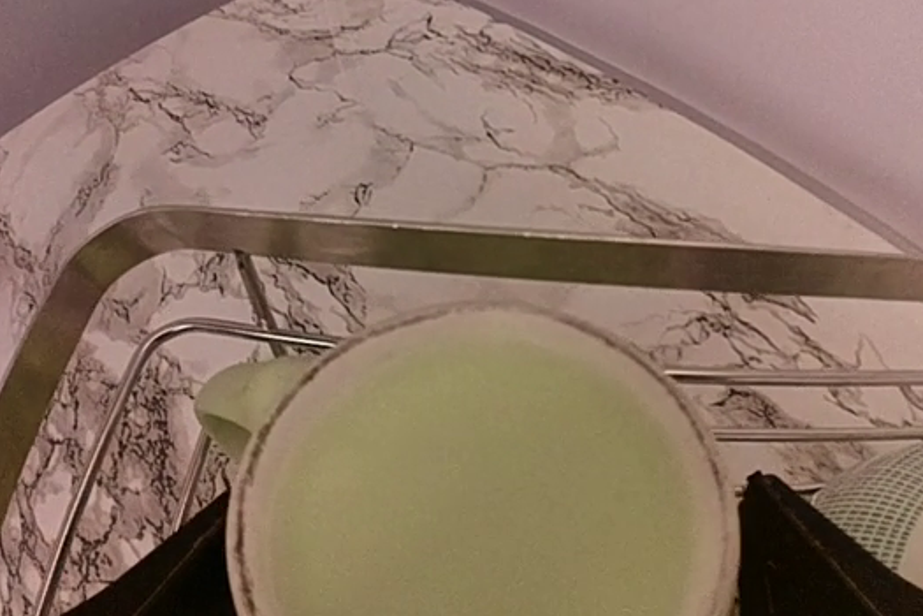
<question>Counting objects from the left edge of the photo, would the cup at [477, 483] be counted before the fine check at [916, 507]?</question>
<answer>Yes</answer>
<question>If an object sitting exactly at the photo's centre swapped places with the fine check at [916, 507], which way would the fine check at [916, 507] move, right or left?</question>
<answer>Left</answer>
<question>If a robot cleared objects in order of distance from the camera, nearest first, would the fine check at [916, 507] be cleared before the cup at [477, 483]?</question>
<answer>No</answer>
